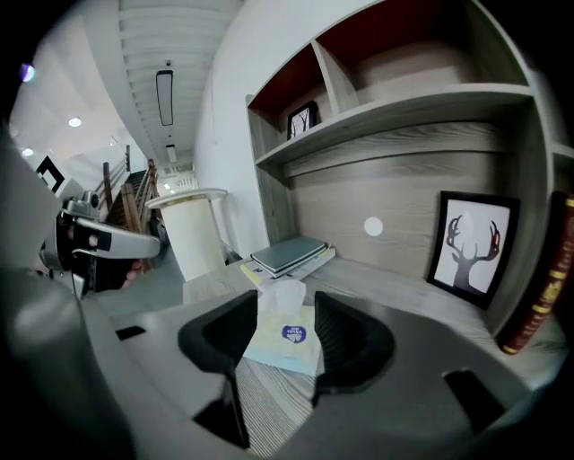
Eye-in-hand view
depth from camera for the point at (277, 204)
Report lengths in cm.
about 49.0 cm
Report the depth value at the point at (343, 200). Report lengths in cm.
about 35.9 cm
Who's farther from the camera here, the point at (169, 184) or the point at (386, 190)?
the point at (169, 184)
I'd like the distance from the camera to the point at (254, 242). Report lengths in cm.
about 97.7 cm
